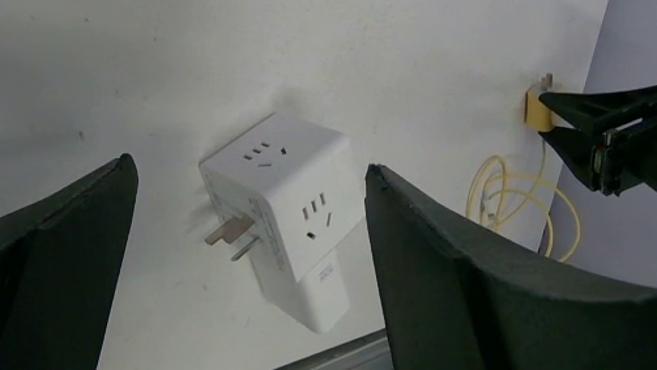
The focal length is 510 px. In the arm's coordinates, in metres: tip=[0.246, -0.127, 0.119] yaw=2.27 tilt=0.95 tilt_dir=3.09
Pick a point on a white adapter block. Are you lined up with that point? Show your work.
White adapter block: pixel (285, 186)
Where the gripper would land, going straight down: (88, 106)
Gap right in the picture ≈ 0.068 m
Gap up in the picture ≈ -0.040 m
Picture right, in the arm's axes = (cos(yaw), sin(yaw)) = (cos(2.27), sin(2.27)) = (-0.644, 0.765)
Picture up, in the arm's axes = (-sin(yaw), cos(yaw)) = (-0.765, -0.644)
Move = gap right × picture right + gap up × picture up = 0.068 × (-0.644, 0.765) + (-0.040) × (-0.765, -0.644) = (-0.013, 0.078) m
Target = tip + move = (0.246, -0.127) + (-0.013, 0.078) = (0.233, -0.049) m
Length of the move = √((-0.013)² + 0.078²) = 0.079 m
Lined up (within 0.02 m)? 0.079 ≥ 0.02, so no
